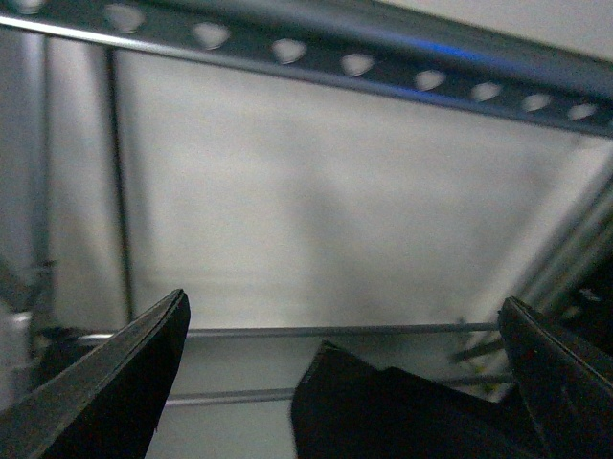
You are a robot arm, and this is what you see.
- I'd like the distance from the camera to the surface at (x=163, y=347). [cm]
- 8.3 cm
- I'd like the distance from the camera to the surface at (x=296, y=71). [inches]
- 11.3 in
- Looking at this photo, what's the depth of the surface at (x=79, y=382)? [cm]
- 6.5 cm
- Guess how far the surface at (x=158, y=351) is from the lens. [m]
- 0.081 m
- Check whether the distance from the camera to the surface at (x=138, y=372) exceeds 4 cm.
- yep
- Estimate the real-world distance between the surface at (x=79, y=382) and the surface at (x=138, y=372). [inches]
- 0.4 in
